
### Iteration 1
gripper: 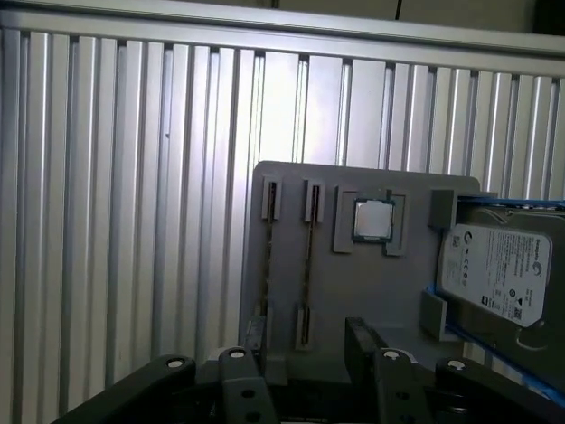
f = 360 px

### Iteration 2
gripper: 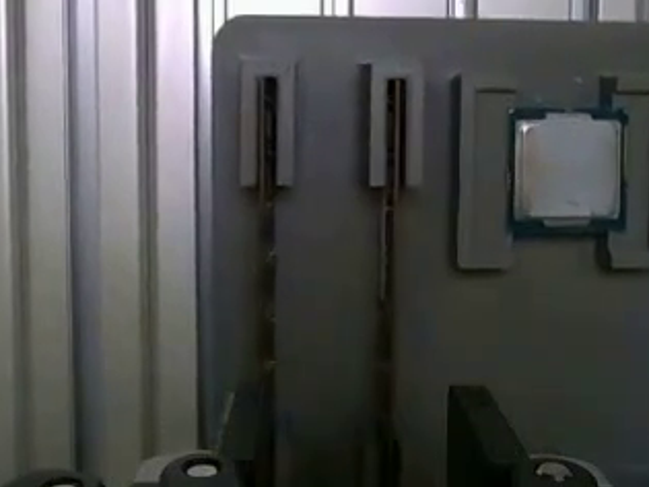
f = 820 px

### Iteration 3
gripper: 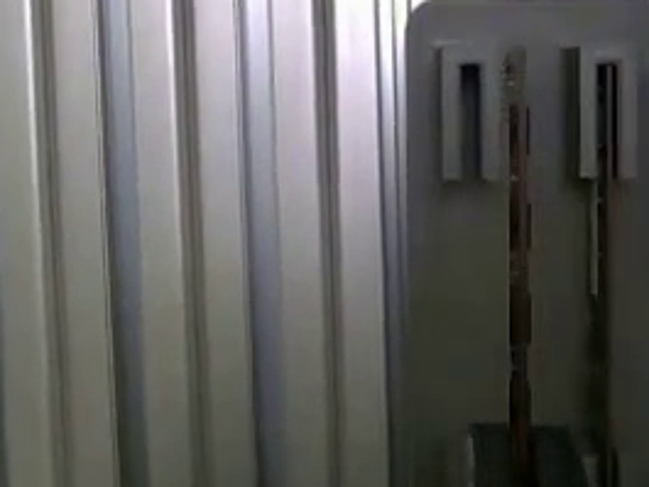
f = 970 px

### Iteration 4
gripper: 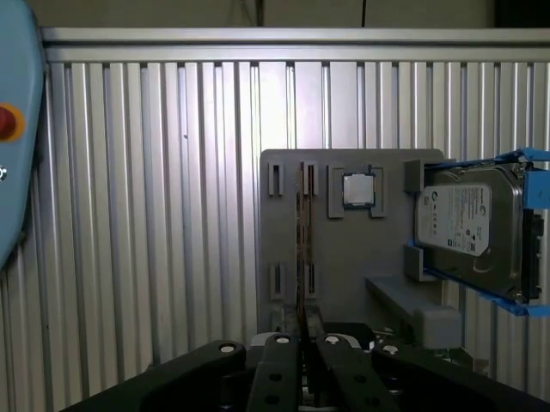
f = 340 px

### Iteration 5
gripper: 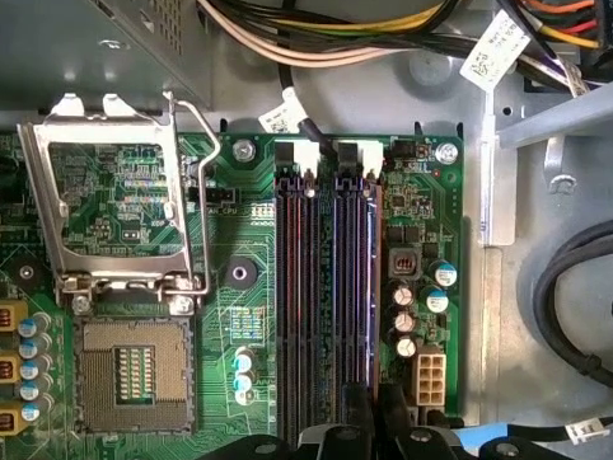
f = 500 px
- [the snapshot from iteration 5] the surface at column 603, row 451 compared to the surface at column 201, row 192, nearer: the surface at column 201, row 192
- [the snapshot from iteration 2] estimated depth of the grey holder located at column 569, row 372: 0.263m
